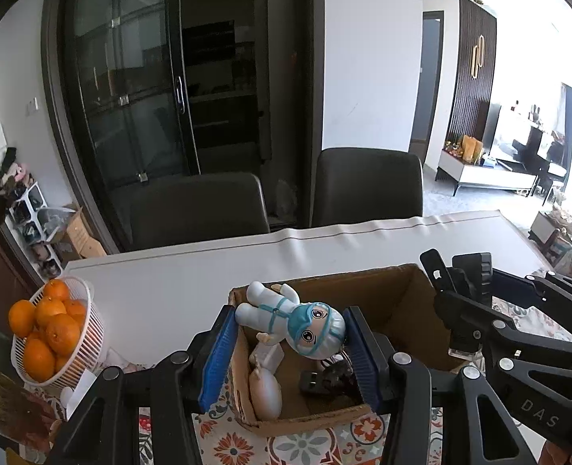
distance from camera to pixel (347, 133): 1.30 m
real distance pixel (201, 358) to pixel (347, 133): 1.42 m
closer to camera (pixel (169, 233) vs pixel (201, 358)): pixel (201, 358)
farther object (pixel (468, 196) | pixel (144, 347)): pixel (468, 196)
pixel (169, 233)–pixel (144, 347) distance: 0.31 m
